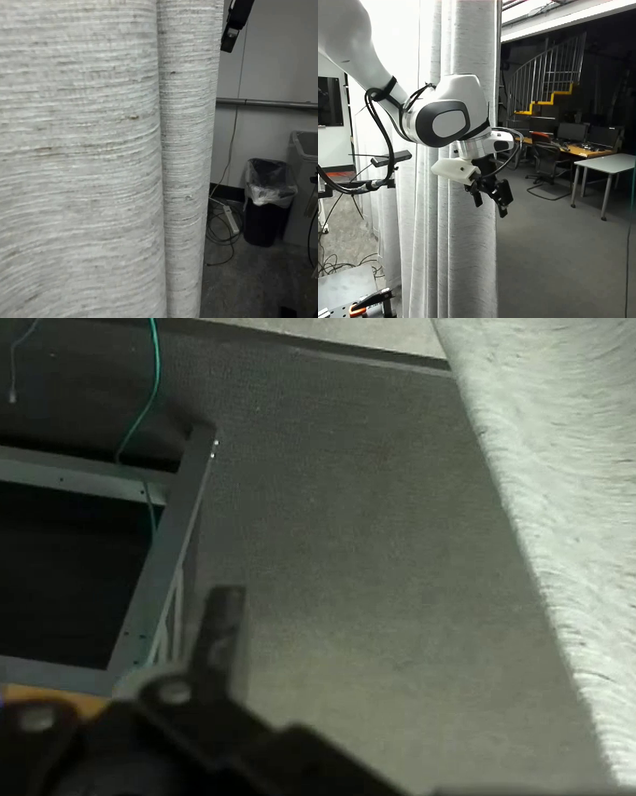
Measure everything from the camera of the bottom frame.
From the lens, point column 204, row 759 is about 10.0 cm away.
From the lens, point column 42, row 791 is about 9.6 cm away.
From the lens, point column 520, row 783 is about 208.9 cm away.
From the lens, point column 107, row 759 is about 11.2 cm away.
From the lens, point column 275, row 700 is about 195.0 cm away.
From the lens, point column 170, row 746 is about 10.8 cm away.
